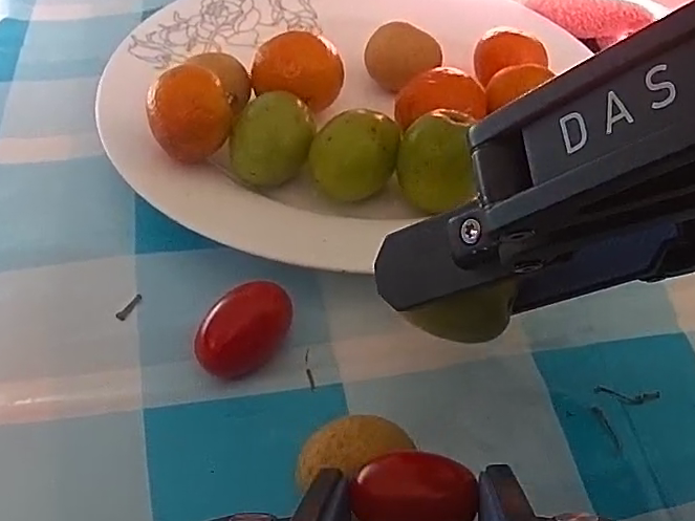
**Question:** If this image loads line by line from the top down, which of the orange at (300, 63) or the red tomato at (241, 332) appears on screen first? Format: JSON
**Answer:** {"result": "the orange"}

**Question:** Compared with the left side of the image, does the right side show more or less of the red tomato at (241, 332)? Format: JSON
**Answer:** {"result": "less"}

